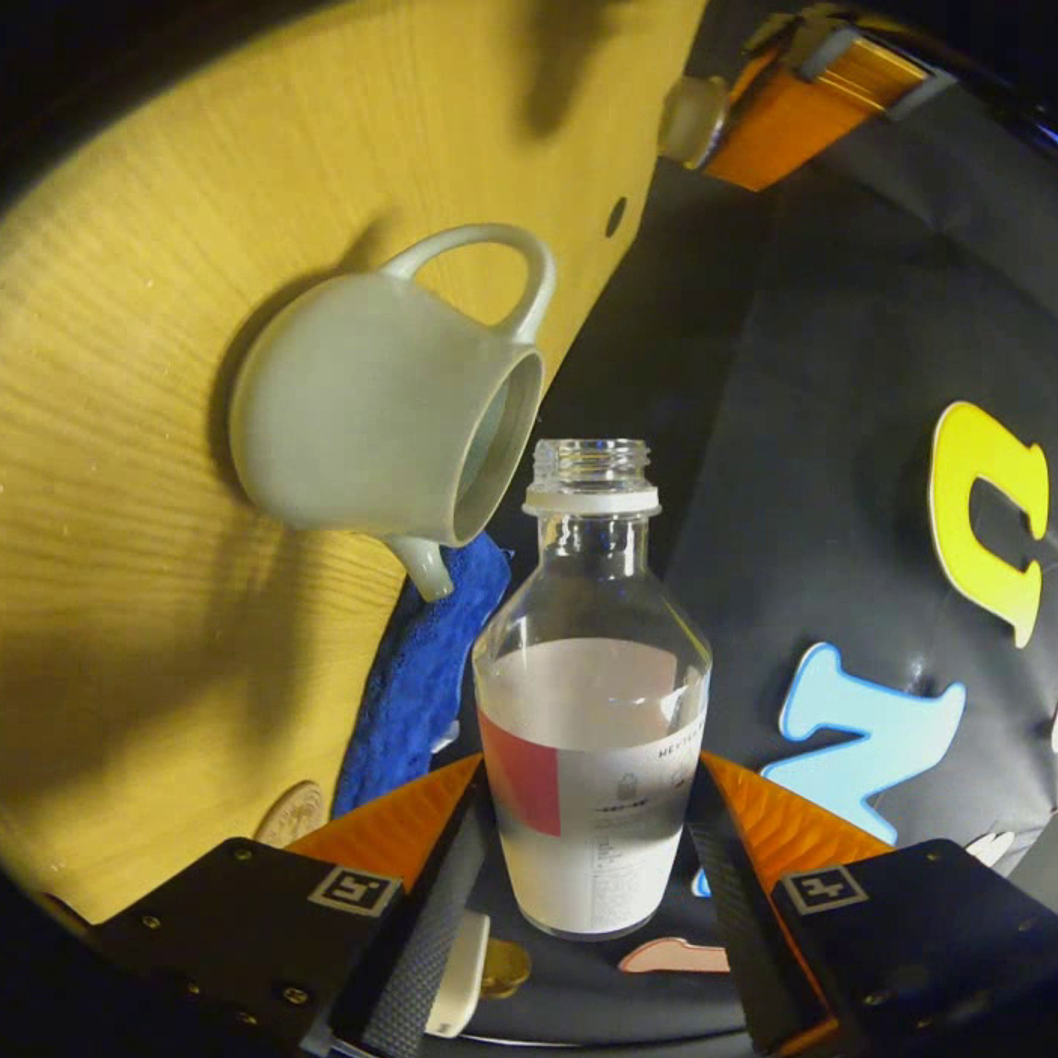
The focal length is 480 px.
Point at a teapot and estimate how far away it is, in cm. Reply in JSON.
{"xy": [365, 415], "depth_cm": 6.1}
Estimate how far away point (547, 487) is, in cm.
10.2
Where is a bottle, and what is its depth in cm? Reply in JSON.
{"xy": [591, 710], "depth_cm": 9.0}
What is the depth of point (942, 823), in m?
0.427
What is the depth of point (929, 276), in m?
0.402
